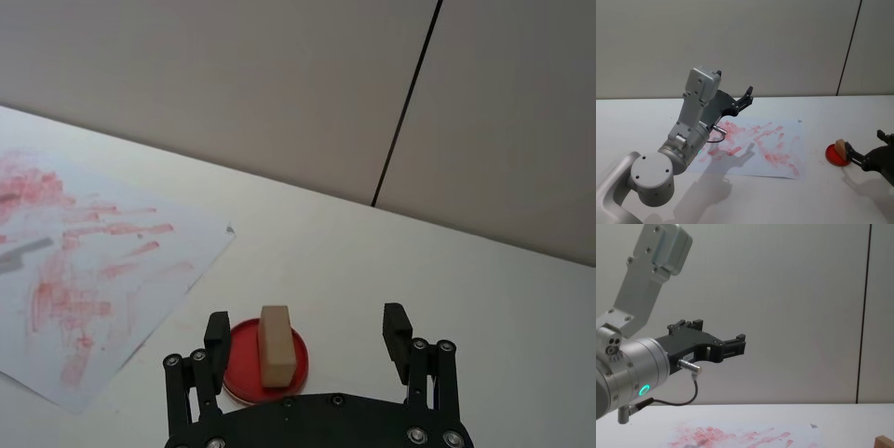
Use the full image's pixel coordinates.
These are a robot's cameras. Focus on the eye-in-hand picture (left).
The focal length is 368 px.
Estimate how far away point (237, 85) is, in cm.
43.4
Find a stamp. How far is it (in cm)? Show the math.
Position in the image: (277, 346)
Endpoints: (273, 305), (279, 388)
Size in the image = √((279 - 273)² + (388 - 305)²) = 83 px
Physical size ≈ 5.5 cm
Distance = focal length · physical size / size in the image = 368 · 5.5 / 83 = 24.4 cm
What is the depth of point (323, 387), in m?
0.269
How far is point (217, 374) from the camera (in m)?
0.147
